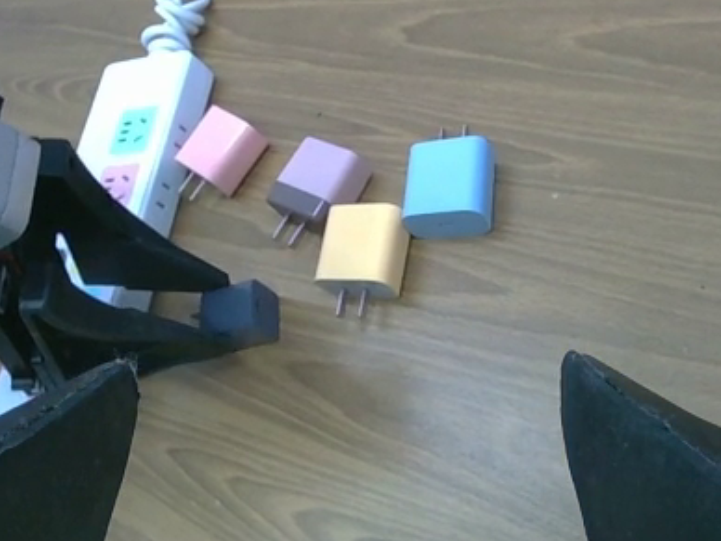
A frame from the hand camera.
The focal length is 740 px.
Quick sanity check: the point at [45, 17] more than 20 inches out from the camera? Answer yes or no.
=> Yes
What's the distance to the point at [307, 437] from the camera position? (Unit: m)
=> Approx. 0.369 meters
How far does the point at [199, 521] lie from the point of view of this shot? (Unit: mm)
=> Approx. 378 millimeters
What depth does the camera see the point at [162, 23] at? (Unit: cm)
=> Approx. 51.0 centimeters
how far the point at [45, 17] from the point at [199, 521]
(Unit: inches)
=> Approx. 18.9 inches
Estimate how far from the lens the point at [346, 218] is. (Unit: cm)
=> Approx. 37.7 centimeters
